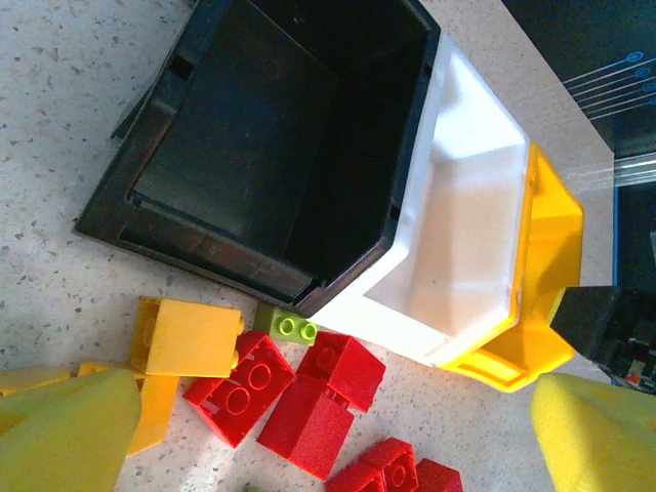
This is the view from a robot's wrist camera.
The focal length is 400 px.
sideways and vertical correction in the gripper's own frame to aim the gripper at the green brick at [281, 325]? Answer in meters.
It's 0.028 m to the left and 0.063 m down in the gripper's frame.

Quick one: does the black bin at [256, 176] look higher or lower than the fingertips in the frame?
The black bin at [256, 176] is higher in the frame.

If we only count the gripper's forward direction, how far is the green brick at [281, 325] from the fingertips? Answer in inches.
Looks like 4.1 in.

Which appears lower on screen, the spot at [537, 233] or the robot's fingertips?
In the image, the robot's fingertips appear lower than the spot at [537, 233].

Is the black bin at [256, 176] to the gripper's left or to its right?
Left for the black bin at [256, 176].

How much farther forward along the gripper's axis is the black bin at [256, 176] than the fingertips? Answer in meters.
Looks like 0.157 m.

